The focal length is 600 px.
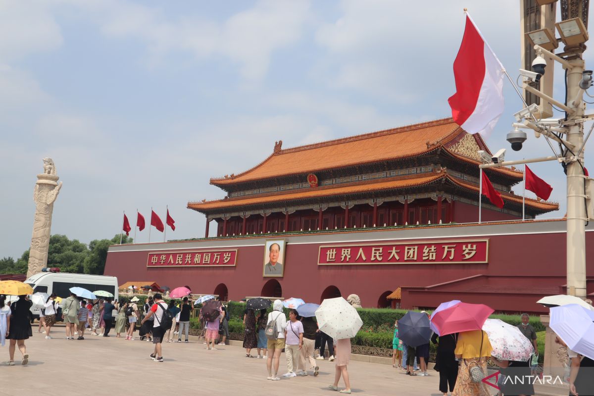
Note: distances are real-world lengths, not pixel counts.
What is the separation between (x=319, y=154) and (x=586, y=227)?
1884 cm

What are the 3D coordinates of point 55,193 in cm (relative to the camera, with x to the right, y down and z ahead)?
(-1192, -21, 2948)

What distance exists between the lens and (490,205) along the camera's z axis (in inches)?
1110

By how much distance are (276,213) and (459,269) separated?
1438 cm

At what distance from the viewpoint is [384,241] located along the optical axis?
81.6 ft

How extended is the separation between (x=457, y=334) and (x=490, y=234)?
46.1 ft

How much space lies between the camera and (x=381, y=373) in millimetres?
12656

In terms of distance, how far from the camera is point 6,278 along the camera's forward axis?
122ft

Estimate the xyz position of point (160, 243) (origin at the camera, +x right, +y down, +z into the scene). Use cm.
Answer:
(-850, 284, 3712)

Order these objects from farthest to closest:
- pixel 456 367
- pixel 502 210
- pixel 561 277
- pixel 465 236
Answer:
pixel 502 210
pixel 465 236
pixel 561 277
pixel 456 367

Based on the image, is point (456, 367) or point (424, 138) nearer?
point (456, 367)

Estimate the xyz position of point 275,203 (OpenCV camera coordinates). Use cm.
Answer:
(-119, 31, 3294)

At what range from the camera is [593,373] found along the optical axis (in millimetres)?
5934

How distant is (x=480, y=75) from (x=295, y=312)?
5.43m

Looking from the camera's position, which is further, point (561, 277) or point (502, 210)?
point (502, 210)

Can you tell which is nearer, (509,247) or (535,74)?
(535,74)

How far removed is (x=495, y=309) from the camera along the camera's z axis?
1738 centimetres

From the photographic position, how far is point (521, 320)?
486 inches

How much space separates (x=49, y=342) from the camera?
15172mm

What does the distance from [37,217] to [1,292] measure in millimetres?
20064

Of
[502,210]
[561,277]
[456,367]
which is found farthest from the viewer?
[502,210]

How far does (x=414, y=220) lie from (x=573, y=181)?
17.0m

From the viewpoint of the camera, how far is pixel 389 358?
15.4 metres
